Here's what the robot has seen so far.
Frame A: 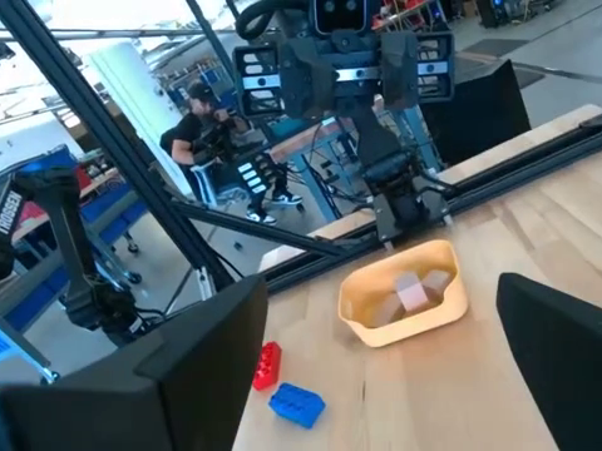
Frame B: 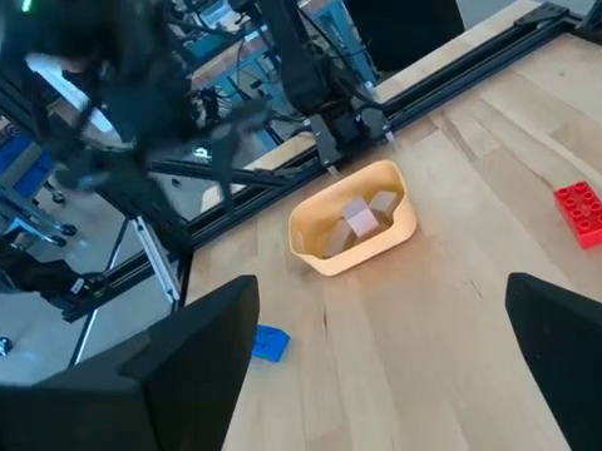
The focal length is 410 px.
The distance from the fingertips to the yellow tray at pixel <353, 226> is 0.364 m.
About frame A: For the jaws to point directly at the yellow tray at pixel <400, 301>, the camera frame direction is down.
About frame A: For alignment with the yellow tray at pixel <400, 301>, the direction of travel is right.
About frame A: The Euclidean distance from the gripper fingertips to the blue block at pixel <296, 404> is 0.401 m.
